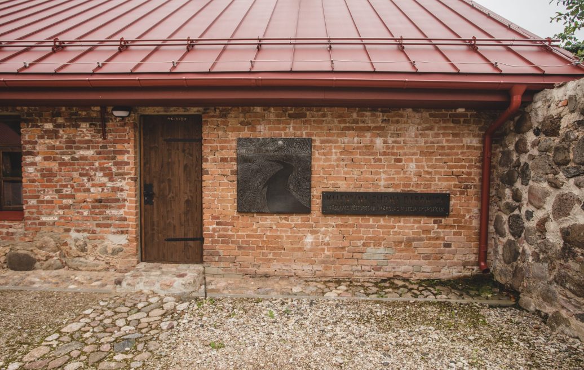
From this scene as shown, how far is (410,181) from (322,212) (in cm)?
122

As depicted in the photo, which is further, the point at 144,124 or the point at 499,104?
the point at 144,124

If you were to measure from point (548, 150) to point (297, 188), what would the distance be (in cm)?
274

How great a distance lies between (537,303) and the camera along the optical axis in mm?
3186

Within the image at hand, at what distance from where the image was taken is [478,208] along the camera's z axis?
3.94 m

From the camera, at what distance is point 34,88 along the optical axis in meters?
3.59

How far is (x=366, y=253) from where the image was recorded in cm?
399

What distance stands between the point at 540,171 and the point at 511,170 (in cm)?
43

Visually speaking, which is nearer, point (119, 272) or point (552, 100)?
point (552, 100)

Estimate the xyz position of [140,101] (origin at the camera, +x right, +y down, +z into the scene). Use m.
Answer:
(-1.85, -1.02, 3.67)

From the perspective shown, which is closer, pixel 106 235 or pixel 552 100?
pixel 552 100

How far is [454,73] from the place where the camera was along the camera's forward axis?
3412 mm

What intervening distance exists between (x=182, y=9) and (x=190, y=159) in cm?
298

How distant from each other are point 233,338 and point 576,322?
124 inches

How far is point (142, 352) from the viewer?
261 centimetres

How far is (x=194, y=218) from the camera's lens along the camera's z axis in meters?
4.24

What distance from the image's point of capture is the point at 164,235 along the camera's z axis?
4.27 meters

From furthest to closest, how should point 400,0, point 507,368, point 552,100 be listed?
point 400,0 → point 552,100 → point 507,368

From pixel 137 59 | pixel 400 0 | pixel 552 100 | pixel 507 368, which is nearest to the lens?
pixel 507 368

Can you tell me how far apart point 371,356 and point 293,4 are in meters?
5.65

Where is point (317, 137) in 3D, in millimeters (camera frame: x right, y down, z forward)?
(336, -616, 3939)

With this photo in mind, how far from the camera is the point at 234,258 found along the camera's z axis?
161 inches

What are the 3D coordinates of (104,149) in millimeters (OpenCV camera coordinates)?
(-2531, -476, 4062)
